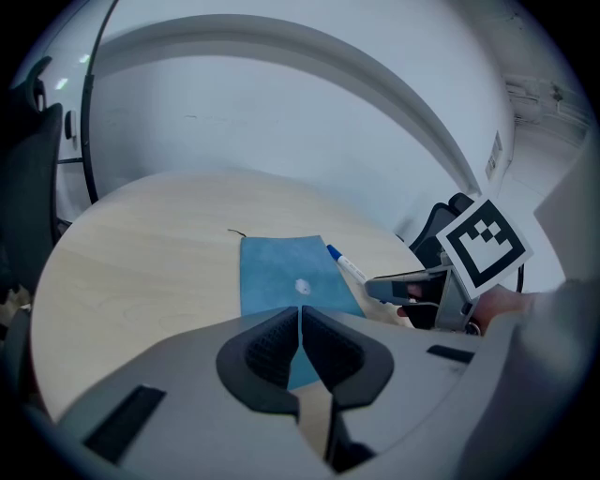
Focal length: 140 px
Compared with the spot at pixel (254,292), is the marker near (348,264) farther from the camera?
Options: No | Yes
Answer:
Yes
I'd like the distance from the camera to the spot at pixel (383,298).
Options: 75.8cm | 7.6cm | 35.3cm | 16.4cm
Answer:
16.4cm
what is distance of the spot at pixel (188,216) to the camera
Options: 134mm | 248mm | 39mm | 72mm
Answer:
248mm
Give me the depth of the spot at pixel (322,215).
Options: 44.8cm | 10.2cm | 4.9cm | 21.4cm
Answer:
44.8cm
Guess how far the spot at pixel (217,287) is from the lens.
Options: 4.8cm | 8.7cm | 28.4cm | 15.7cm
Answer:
15.7cm
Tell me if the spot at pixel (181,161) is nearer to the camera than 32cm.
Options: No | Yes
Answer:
No
